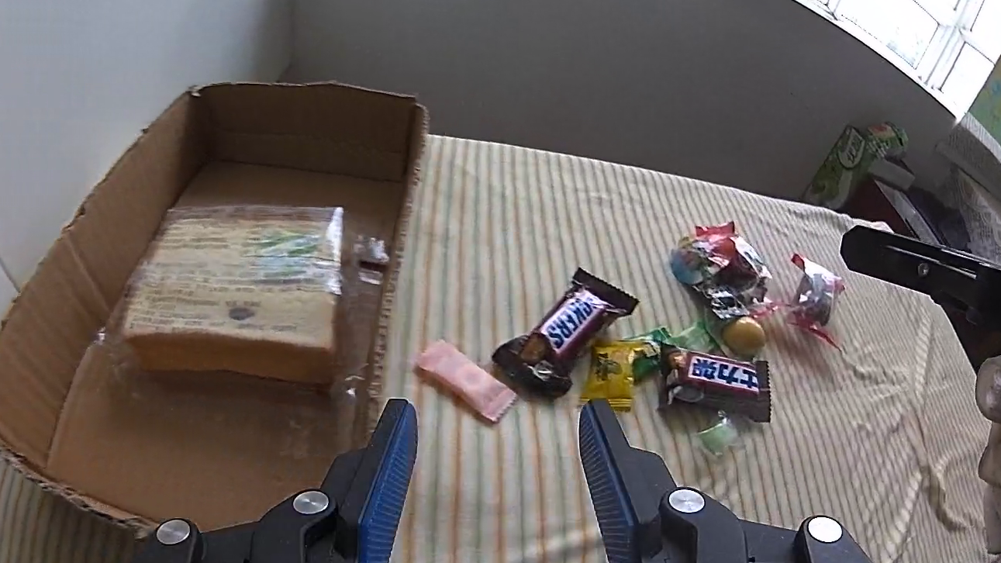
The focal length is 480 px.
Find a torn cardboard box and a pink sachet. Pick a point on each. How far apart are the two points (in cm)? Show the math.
Torn cardboard box: pixel (212, 460), depth ≈ 16.7 cm
Pink sachet: pixel (440, 362), depth ≈ 22.8 cm
Difference across the image ≈ 10.0 cm
Depth difference = 22.8 - 16.7 = 6.1 cm
Total distance = sqrt(difference across the image^2 + depth difference^2) = sqrt(10.0^2 + 6.1^2) = 11.7 cm
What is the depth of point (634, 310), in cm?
26.4
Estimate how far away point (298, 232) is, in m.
0.21
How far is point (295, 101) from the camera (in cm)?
26.9
